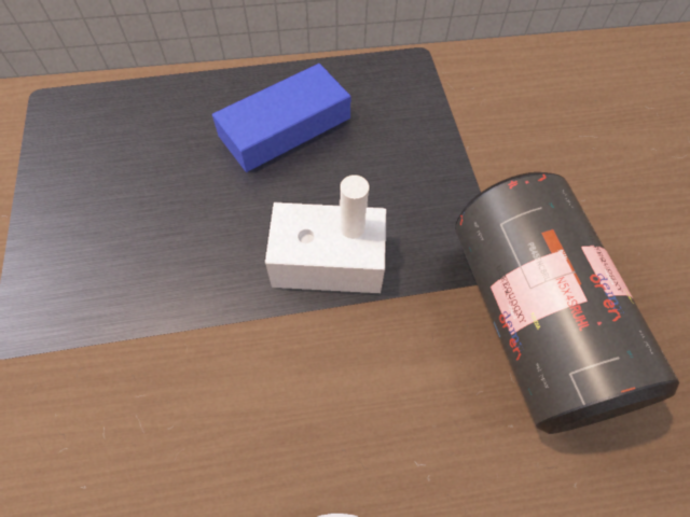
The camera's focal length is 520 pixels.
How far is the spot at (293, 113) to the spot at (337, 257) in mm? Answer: Around 117 millimetres.
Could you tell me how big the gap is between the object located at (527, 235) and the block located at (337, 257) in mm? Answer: Around 40 millimetres.
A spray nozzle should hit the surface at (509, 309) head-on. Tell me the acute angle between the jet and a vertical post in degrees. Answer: Around 68 degrees.
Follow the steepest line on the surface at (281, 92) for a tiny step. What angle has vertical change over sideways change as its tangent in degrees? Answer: Around 0 degrees.
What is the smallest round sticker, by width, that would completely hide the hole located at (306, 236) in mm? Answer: Around 10 millimetres.
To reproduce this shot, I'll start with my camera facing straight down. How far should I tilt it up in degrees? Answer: Around 28 degrees.
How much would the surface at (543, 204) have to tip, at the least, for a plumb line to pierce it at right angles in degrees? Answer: Around 1 degree.
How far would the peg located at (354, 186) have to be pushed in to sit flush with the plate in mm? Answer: Around 39 millimetres.
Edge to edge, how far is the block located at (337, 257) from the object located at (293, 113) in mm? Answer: Around 51 millimetres.
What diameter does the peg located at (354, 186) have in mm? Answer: Around 14 millimetres.
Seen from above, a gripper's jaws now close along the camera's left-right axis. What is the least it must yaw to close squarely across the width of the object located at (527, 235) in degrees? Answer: Around 16 degrees.
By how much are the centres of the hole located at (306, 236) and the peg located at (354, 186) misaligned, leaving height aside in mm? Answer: Around 26 millimetres.
